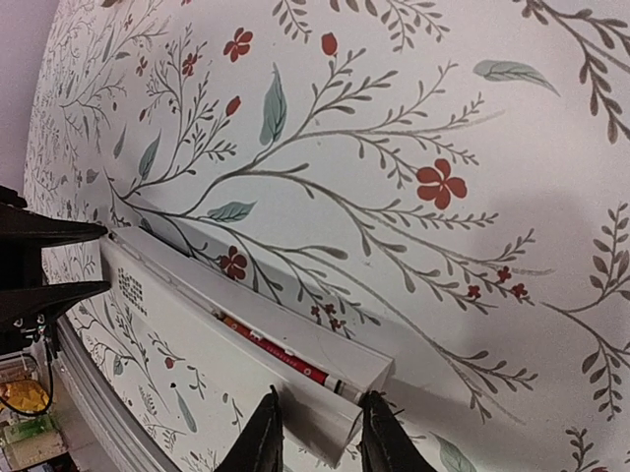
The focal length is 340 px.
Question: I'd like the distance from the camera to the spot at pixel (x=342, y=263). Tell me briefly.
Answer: From the lens, the spot at pixel (x=342, y=263) is about 109mm away.

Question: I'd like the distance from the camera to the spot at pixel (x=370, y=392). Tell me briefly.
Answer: From the lens, the spot at pixel (x=370, y=392) is about 87mm away.

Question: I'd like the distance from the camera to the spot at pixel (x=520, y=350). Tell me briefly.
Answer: From the lens, the spot at pixel (x=520, y=350) is about 79mm away.

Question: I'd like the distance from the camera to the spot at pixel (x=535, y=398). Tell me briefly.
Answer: From the lens, the spot at pixel (x=535, y=398) is about 76mm away.

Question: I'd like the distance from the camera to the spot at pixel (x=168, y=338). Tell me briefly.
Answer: From the lens, the spot at pixel (x=168, y=338) is about 123mm away.

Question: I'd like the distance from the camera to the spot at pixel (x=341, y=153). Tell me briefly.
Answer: From the lens, the spot at pixel (x=341, y=153) is about 106mm away.

